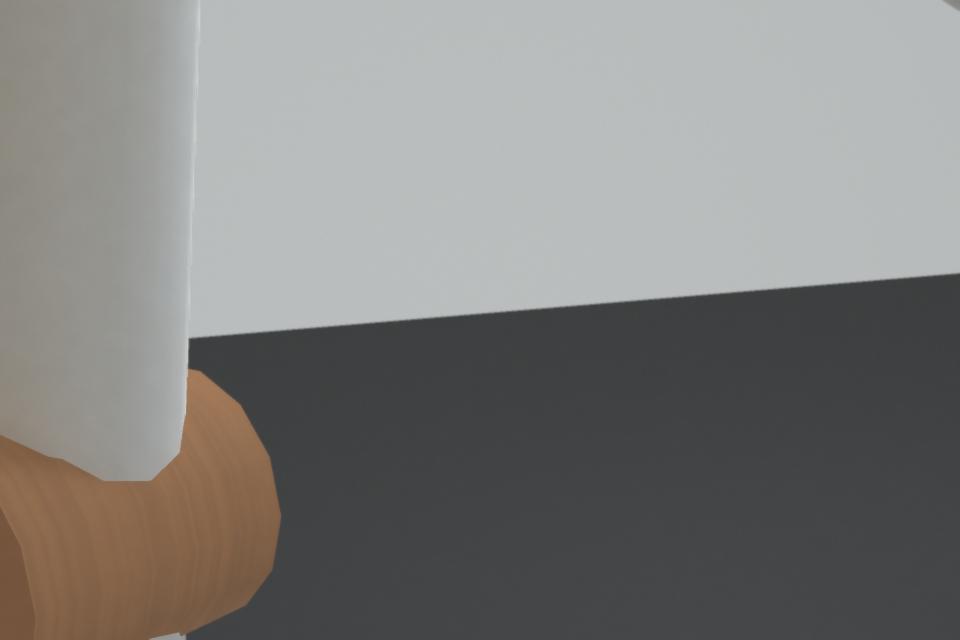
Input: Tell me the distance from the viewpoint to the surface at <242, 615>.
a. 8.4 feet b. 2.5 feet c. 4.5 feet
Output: a.
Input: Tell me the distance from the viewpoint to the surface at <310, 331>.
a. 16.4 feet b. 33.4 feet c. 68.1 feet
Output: a.
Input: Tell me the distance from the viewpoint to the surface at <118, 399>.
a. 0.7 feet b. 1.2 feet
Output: b.
